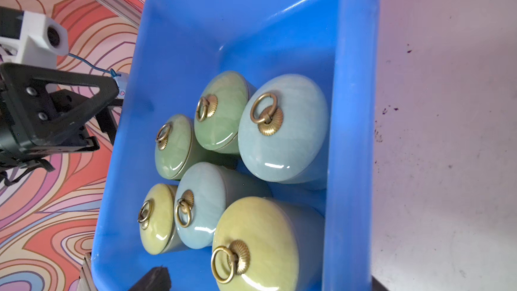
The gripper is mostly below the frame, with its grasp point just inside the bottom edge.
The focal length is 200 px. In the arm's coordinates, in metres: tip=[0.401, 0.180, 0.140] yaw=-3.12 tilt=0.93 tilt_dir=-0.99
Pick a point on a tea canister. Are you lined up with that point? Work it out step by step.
Tea canister: at (250, 263)
Where the gripper would land if it went straight down: (340, 254)
Offset right in the image ≈ -0.029 m
Offset up in the image ≈ 0.002 m
Image right, in the arm's axes = (cos(yaw), sin(yaw)) = (cos(-3.12), sin(-3.12)) = (-1.000, -0.022)
Image up, in the arm's axes = (-sin(yaw), cos(yaw)) = (0.022, -1.000)
Move = offset right × image right + offset up × image up = -0.029 × (-1.000, -0.022) + 0.002 × (0.022, -1.000) = (0.029, -0.001) m
New position = tip + move = (0.401, 0.180) + (0.029, -0.001) = (0.430, 0.179) m
Distance to move = √(0.029² + (-0.001)²) = 0.029 m
Lined up (within 0.02 m)? 0.029 ≥ 0.02, so no
